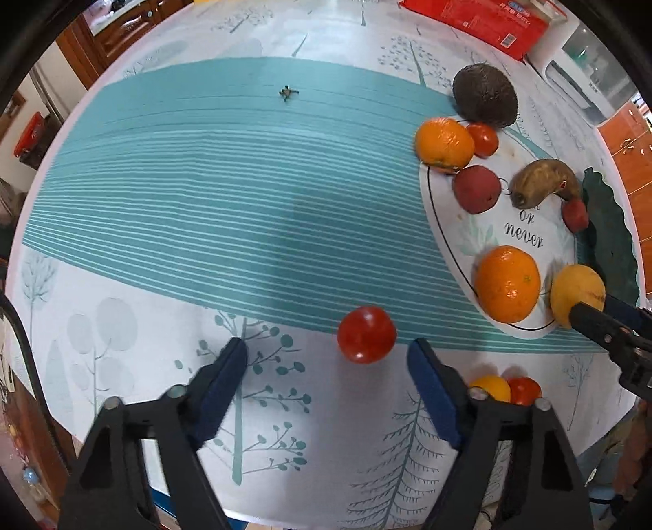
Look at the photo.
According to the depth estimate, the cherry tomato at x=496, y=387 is 4.2 inches from the camera.
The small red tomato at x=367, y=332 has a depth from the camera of 4.3 inches.
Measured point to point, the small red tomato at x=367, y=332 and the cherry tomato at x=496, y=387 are 3.4 inches apart.
